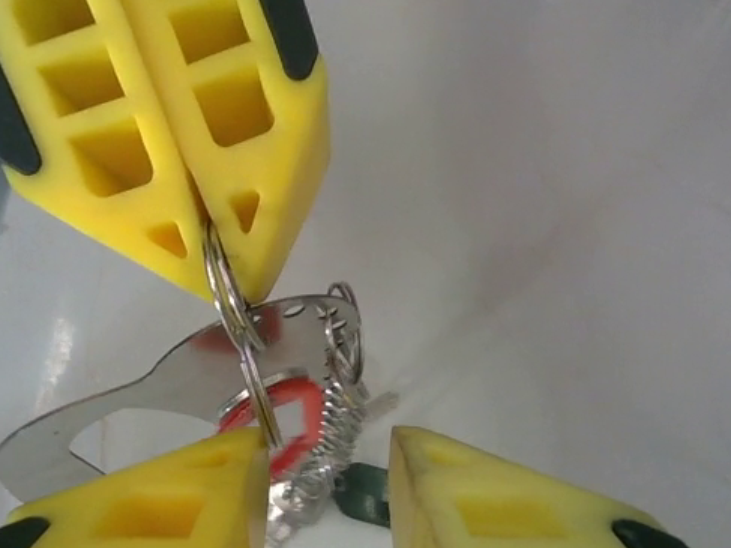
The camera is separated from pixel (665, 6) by 0.44 metres.
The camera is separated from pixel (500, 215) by 0.33 metres.
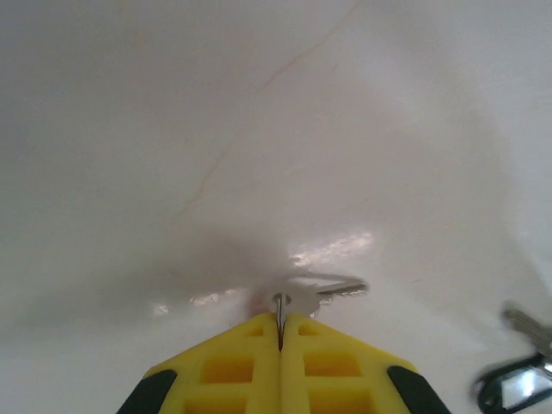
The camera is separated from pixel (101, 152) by 0.09 metres.
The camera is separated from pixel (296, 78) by 0.10 metres.
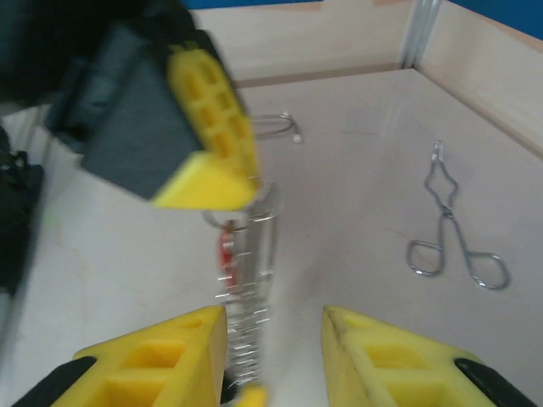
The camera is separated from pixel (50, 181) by 0.45 metres.
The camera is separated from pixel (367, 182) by 0.46 metres.
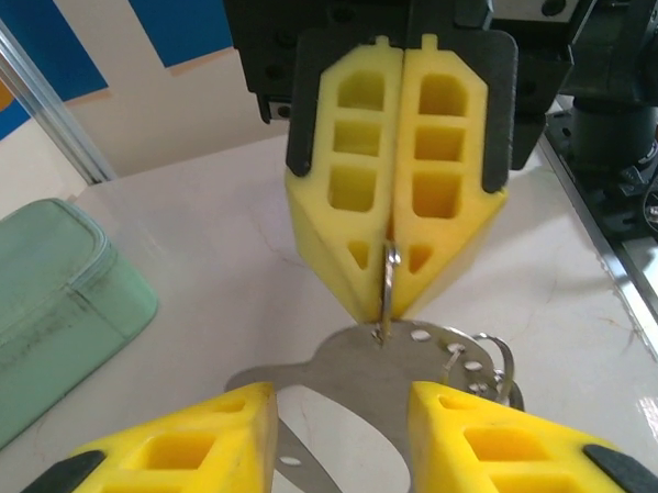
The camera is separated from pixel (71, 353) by 0.38 metres.
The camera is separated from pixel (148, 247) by 0.54 metres.
